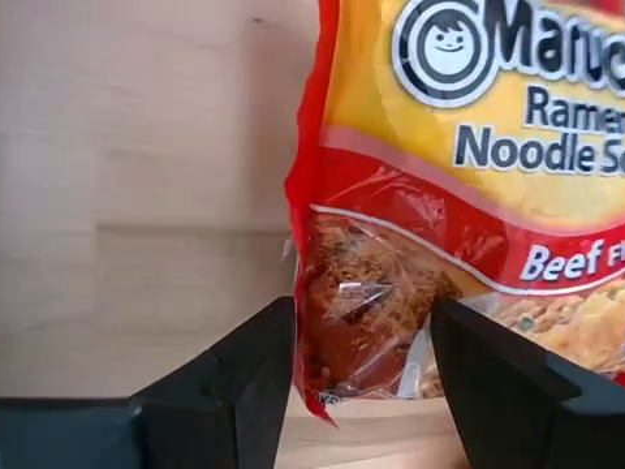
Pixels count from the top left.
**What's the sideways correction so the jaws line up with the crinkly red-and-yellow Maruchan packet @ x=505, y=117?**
Roughly 0.028m right for the crinkly red-and-yellow Maruchan packet @ x=505, y=117.

